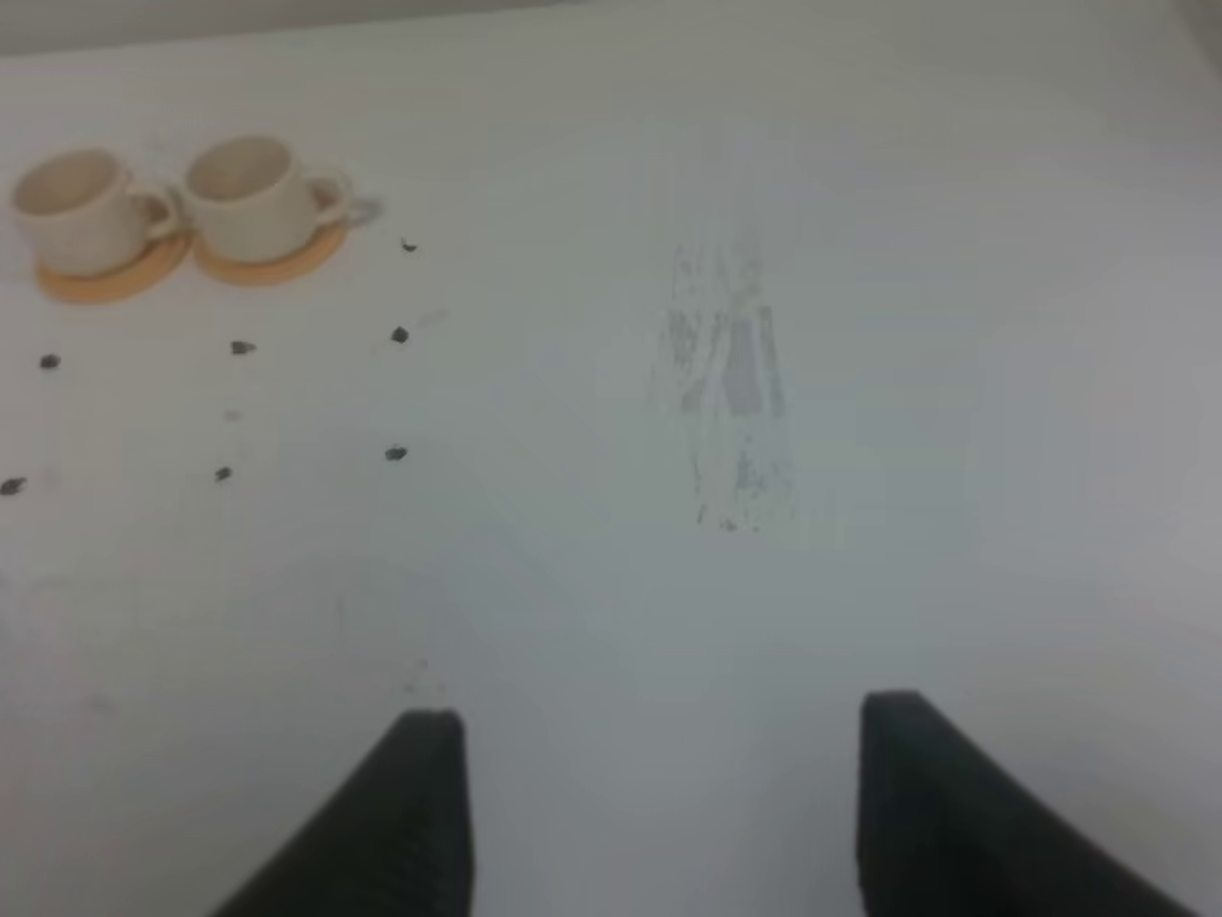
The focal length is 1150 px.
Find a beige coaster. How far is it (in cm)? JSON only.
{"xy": [155, 266], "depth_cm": 56.0}
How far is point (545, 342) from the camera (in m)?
0.508
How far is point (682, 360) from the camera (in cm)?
49.4
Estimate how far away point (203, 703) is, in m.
0.404
